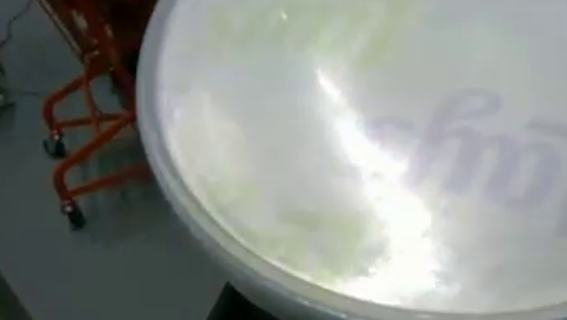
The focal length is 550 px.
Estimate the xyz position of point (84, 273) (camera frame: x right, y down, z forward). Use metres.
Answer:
(-0.556, 0.331, 1.642)

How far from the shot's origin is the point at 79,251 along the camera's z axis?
1704 millimetres

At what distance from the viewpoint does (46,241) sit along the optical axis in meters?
1.756

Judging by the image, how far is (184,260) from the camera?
5.296 feet

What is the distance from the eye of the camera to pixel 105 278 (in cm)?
161.3

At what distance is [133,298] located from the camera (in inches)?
60.72

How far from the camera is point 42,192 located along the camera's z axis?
6.280 feet

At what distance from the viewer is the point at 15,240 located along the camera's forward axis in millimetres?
1785

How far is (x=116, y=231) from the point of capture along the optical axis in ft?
5.700

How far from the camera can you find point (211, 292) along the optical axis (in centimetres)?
150.9

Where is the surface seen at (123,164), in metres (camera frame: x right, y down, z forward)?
(-0.506, 0.021, 1.893)

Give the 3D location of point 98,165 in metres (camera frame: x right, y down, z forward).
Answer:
(-0.591, 0.027, 1.913)

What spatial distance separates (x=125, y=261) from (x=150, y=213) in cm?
18.3
